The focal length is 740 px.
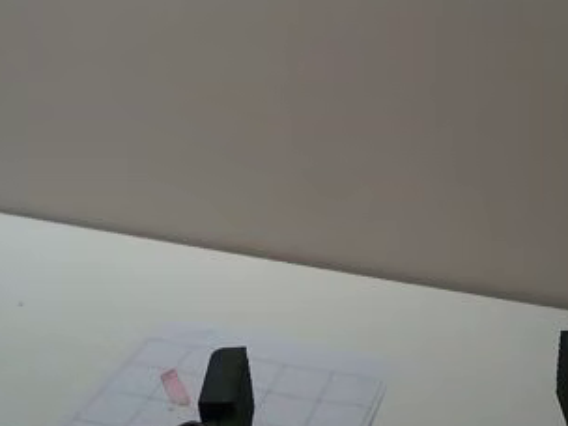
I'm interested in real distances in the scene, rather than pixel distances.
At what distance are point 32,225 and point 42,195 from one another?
0.032m

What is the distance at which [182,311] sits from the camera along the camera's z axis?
62.6 cm

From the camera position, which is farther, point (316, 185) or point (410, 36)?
point (316, 185)

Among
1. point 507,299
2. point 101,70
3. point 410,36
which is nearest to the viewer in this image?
point 410,36

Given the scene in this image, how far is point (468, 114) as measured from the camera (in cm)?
55.2

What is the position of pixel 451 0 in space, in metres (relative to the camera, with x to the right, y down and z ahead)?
(0.122, -0.155, 0.521)

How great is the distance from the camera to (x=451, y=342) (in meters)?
0.563

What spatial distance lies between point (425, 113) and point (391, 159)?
52mm

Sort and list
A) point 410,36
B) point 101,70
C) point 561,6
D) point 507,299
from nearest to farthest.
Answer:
1. point 561,6
2. point 410,36
3. point 507,299
4. point 101,70

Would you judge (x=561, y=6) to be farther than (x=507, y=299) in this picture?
No

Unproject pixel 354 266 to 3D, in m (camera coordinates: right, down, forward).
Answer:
(0.064, 0.047, 0.658)

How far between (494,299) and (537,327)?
0.158 ft

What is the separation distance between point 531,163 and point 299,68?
0.657 feet

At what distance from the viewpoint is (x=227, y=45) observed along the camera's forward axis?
61.7cm

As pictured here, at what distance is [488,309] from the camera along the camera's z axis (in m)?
0.593

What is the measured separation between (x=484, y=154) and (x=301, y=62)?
0.165 meters

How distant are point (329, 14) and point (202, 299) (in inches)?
10.23

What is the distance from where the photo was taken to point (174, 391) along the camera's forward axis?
54.7 centimetres

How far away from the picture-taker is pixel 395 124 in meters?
0.582

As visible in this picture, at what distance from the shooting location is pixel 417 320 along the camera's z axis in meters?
0.589

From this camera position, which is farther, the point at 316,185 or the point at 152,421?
the point at 316,185

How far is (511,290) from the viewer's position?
602 mm

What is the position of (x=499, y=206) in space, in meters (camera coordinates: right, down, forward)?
(0.173, -0.005, 0.574)
